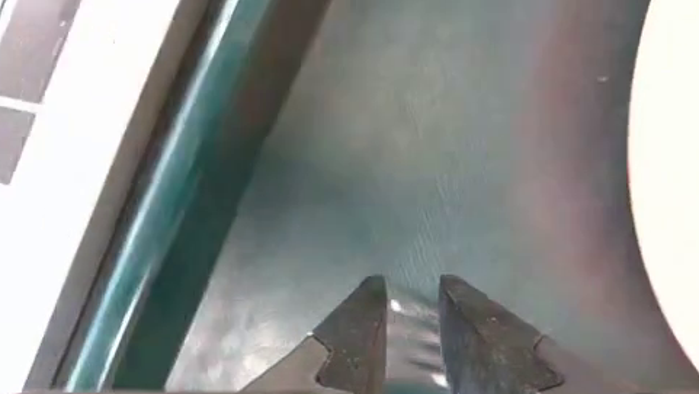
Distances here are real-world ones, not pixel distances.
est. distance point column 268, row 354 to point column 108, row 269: 5.3 centimeters
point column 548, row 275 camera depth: 15.8 centimeters
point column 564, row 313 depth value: 16.1 centimeters
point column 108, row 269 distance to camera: 12.6 centimeters
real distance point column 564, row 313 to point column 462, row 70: 9.1 centimeters
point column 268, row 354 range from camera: 14.8 centimeters
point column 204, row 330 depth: 14.4 centimeters
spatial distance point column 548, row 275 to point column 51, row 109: 15.8 centimeters
